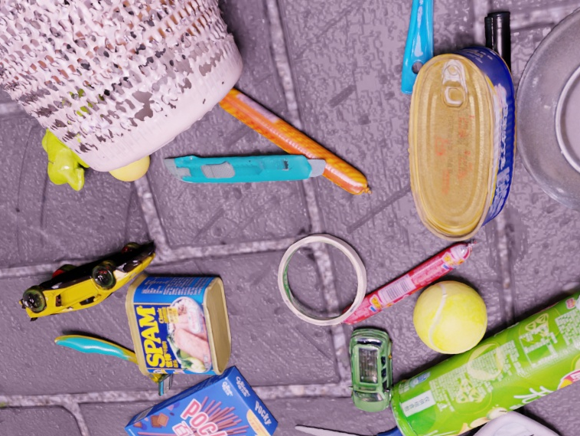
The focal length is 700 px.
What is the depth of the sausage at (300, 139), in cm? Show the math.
Edges: (225, 96), (368, 191)
Actual span across the line of sight ≈ 15.1 cm
Span in pixels = √((368 - 225)² + (191 - 96)²) = 172 px
Distance from the camera = focal length · actual span / span in pixels = 700 · 15.1 / 172 = 61.5 cm
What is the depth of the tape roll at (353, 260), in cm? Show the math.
Edges: (322, 234), (322, 326)
Actual span across the line of sight ≈ 8.7 cm
Span in pixels = 326 - 234 = 92 px
Distance from the camera = focal length · actual span / span in pixels = 700 · 8.7 / 92 = 66.2 cm
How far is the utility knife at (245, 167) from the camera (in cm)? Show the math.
Edges: (168, 170), (324, 168)
Actual span across the line of sight ≈ 14.1 cm
Span in pixels = √((324 - 168)² + (170 - 168)²) = 156 px
Distance from the camera = focal length · actual span / span in pixels = 700 · 14.1 / 156 = 63.3 cm
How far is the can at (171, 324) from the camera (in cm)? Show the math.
Edges: (129, 324), (229, 324)
Actual span across the line of sight ≈ 10.1 cm
Span in pixels = 229 - 129 = 100 px
Distance from the camera = focal length · actual span / span in pixels = 700 · 10.1 / 100 = 70.7 cm
